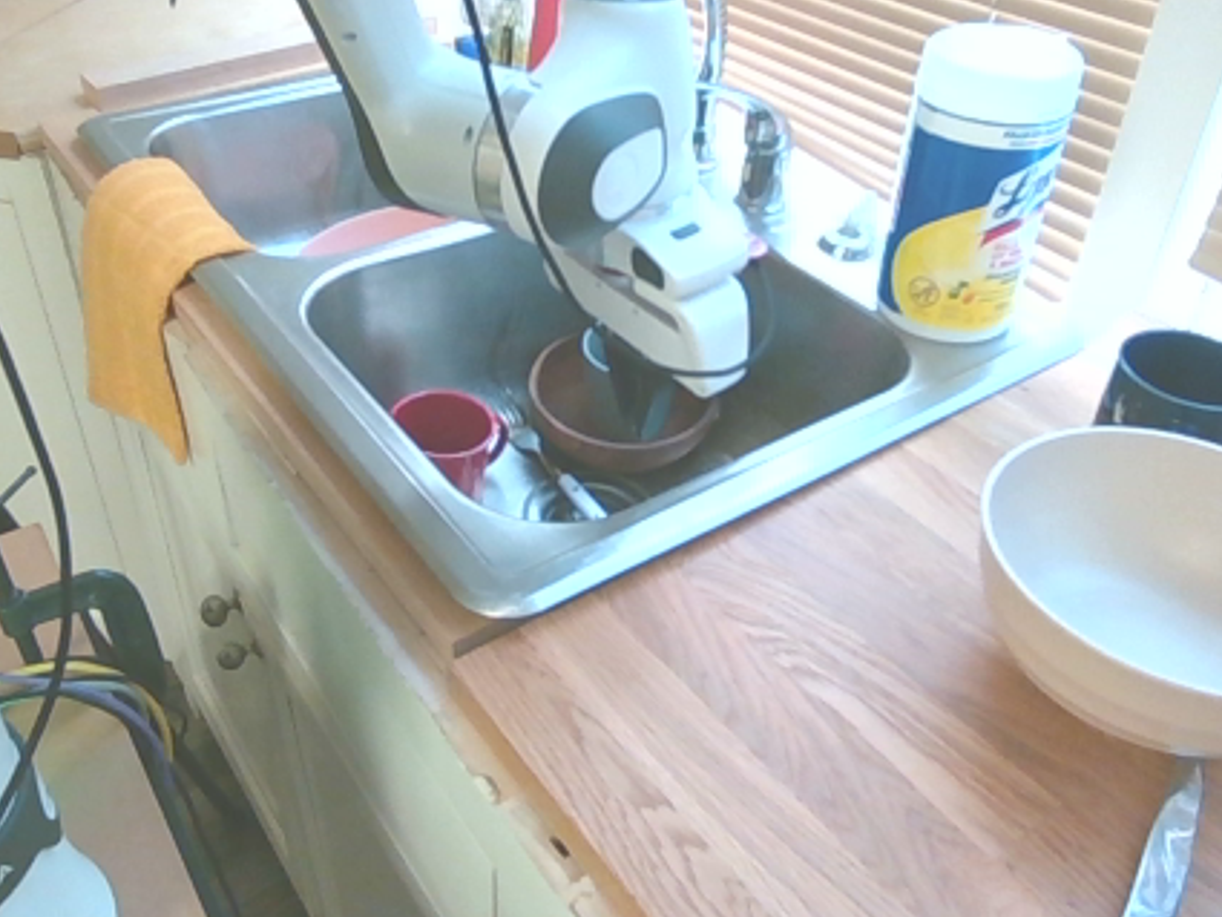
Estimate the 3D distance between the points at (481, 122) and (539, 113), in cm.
3.6
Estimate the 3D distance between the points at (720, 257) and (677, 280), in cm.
3.5
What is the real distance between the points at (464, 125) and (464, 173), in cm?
2.8
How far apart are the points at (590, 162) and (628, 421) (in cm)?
30.9
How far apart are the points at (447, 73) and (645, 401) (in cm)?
29.4
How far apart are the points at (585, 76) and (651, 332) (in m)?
0.204
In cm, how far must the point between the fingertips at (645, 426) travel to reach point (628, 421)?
1.6
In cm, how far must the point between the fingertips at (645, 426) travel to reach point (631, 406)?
2.3
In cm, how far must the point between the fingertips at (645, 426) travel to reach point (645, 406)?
4.5
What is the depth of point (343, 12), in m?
0.596
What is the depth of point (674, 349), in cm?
76.7
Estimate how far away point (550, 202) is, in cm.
62.8
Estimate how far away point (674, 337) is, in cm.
76.1
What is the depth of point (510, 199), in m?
0.642
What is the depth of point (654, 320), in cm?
77.5
